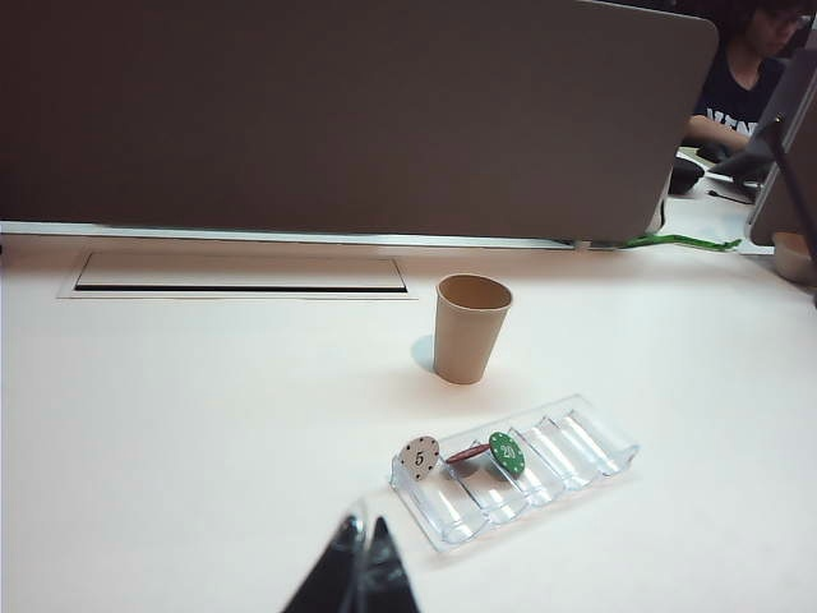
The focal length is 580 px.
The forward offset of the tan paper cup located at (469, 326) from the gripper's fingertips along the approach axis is 39.5 cm.
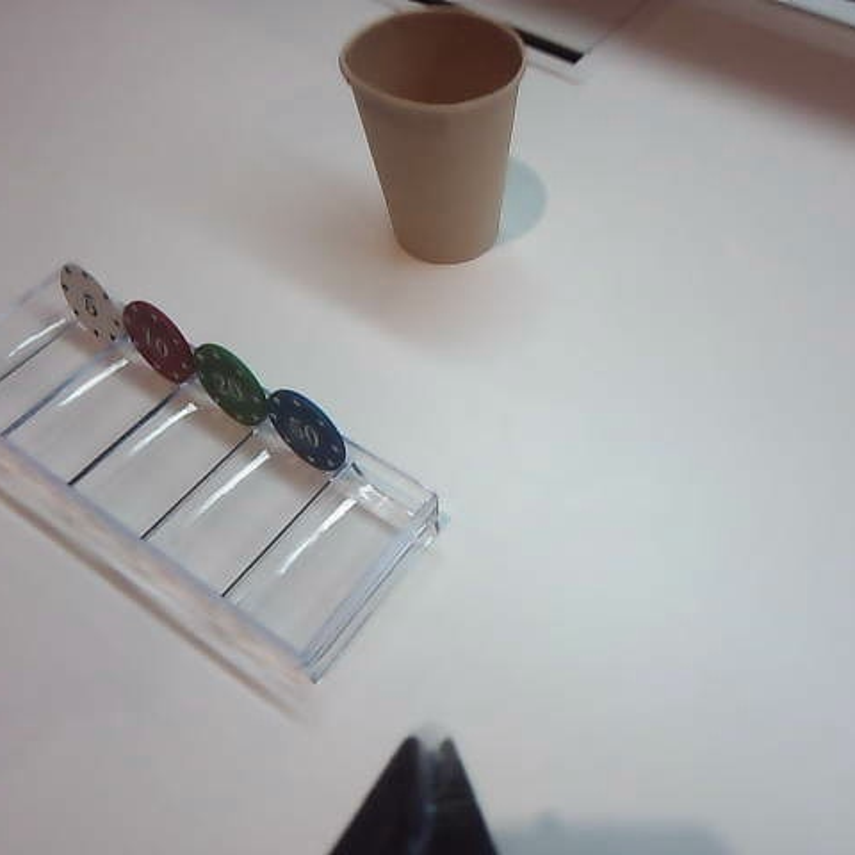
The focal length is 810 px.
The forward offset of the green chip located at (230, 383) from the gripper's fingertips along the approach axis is 21.7 cm.
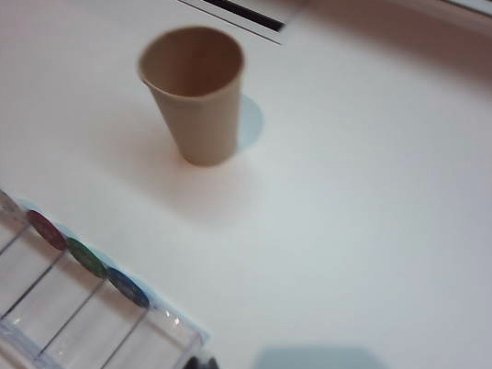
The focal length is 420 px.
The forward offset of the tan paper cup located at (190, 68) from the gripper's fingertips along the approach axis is 28.0 cm.
